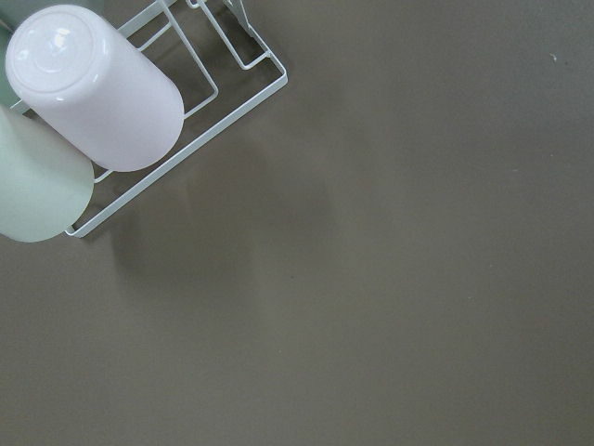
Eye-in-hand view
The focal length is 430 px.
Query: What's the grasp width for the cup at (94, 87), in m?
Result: It measures about 0.061 m.
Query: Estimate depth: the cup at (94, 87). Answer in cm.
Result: About 21.3 cm from the camera.
